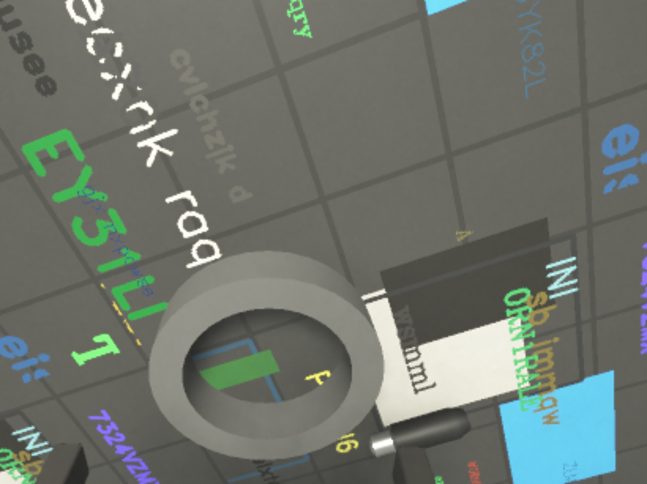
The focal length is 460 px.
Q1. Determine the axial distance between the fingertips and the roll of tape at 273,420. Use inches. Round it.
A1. I'd say 3 in.

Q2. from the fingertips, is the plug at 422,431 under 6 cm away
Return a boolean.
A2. false

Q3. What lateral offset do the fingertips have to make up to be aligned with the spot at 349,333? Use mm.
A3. Estimate: 41 mm right.

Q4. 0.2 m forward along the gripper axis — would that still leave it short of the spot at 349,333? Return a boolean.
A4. false

